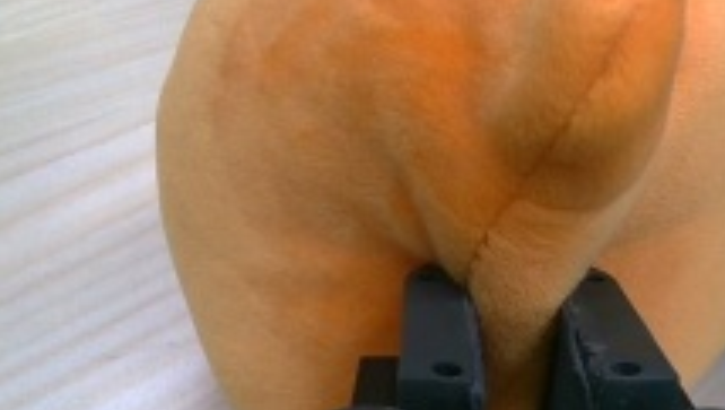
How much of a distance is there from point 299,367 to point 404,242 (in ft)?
0.086

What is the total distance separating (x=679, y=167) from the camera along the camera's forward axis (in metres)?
0.105

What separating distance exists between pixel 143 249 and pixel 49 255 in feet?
0.073

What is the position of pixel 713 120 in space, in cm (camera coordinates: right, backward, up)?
(5.1, -10.3, 1.2)

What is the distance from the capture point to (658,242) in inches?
3.73

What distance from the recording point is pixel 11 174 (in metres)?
0.211

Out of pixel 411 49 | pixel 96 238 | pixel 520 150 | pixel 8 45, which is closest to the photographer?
pixel 520 150

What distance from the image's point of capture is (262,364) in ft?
0.360

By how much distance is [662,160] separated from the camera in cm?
9.6

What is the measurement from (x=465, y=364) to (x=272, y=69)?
0.156ft

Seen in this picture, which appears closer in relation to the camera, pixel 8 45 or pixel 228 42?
pixel 228 42

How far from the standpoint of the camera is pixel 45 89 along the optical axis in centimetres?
23.7

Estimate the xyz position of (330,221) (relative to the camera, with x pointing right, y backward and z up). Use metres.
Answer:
(-0.004, -0.096, -0.002)

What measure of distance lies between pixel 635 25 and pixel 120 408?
13.6 cm

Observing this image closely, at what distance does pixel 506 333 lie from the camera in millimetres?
90

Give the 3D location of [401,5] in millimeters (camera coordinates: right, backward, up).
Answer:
(5, -100, 26)

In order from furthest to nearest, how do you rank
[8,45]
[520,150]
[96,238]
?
[8,45], [96,238], [520,150]

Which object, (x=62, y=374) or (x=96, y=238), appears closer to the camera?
(x=62, y=374)

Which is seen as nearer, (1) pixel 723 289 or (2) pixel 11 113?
(1) pixel 723 289

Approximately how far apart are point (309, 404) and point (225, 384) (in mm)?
18

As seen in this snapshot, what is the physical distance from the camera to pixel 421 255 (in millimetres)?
96

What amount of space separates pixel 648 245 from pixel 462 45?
0.118 feet

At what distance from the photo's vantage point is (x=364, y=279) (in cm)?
9.9
